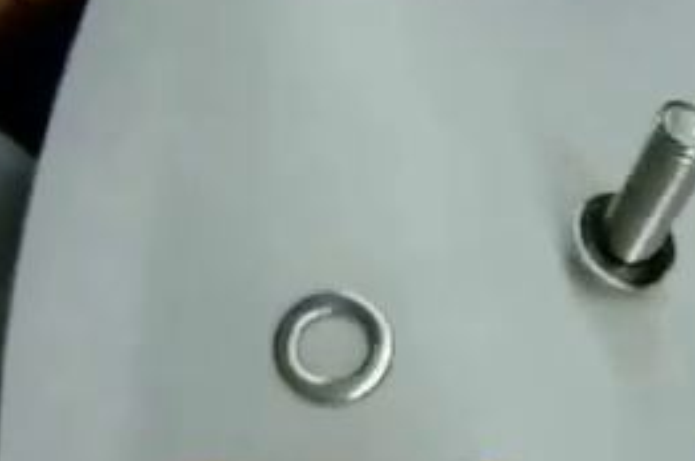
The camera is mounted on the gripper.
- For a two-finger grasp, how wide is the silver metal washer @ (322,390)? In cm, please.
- 3.5 cm
